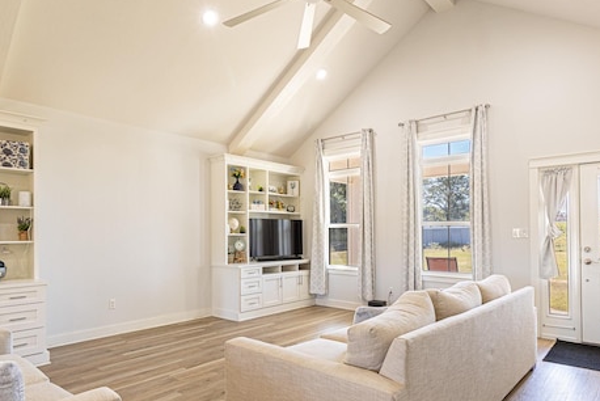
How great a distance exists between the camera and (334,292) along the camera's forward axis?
6710 mm

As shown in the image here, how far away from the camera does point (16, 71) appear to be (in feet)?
13.1

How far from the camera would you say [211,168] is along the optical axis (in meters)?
6.21

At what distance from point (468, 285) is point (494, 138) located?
9.97ft

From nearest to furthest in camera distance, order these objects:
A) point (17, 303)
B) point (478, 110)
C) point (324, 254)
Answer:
1. point (17, 303)
2. point (478, 110)
3. point (324, 254)

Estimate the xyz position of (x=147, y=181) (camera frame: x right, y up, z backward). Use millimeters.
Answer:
(-2090, 250, -5400)

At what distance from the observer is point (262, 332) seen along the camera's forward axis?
4.96m

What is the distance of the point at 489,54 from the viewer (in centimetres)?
543

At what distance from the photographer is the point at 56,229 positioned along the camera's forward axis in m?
4.46

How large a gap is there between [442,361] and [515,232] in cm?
364

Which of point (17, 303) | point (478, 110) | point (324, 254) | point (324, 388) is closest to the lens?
point (324, 388)

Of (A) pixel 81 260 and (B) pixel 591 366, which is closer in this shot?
(B) pixel 591 366

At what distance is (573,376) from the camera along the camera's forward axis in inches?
139

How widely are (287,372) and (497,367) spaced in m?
1.59

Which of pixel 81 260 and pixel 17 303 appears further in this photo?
pixel 81 260

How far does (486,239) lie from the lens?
17.1 ft

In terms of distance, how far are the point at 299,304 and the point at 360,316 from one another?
11.5 ft

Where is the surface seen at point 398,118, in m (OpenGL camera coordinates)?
(1.47, 1.21, -6.18)

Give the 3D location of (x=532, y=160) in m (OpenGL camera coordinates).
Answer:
(2.81, 0.47, -5.04)

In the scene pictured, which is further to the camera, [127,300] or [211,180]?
[211,180]

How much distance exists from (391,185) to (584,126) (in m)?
2.42

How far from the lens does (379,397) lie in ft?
5.69

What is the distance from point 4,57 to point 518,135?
5.62 metres
